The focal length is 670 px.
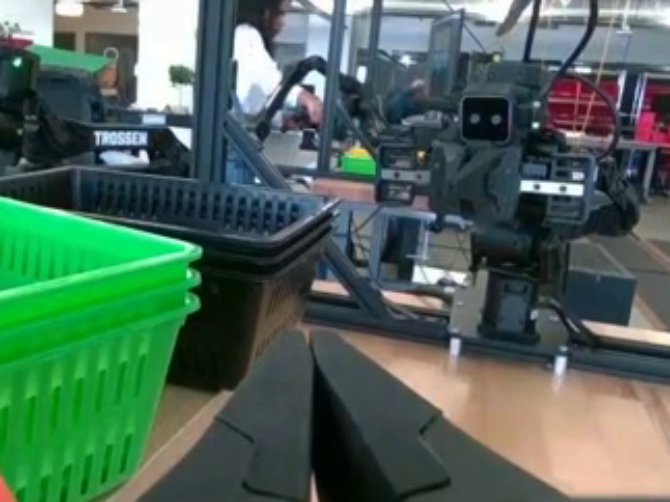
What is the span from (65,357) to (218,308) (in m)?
0.13

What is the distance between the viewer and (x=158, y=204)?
36.3 centimetres

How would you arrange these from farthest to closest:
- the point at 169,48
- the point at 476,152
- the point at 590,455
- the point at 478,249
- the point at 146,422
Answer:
the point at 169,48
the point at 478,249
the point at 476,152
the point at 590,455
the point at 146,422

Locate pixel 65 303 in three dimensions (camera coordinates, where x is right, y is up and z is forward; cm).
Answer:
(-6.4, -1.3, 15.1)

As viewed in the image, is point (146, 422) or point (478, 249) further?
point (478, 249)

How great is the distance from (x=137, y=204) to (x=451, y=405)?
0.38m

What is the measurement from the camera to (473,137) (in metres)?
0.66

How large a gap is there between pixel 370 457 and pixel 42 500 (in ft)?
0.44

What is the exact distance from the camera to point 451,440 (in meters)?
0.07

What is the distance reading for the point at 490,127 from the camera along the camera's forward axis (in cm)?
65.1

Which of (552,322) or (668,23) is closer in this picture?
(552,322)

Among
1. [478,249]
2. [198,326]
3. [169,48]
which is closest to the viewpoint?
[198,326]

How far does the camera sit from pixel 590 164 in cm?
68.7

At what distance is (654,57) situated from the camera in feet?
19.44

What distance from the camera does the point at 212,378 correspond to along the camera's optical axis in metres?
0.29

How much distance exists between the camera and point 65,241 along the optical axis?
0.21 m

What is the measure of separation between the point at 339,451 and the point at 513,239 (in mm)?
680

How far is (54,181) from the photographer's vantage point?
1.159ft

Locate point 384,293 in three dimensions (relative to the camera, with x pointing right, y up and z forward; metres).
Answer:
(0.063, -0.057, 0.910)

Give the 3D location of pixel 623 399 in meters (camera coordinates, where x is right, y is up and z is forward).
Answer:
(0.280, -0.146, 0.692)

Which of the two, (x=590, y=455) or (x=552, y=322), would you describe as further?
(x=552, y=322)

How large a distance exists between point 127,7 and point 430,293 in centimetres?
491.4

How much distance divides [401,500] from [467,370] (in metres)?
0.67
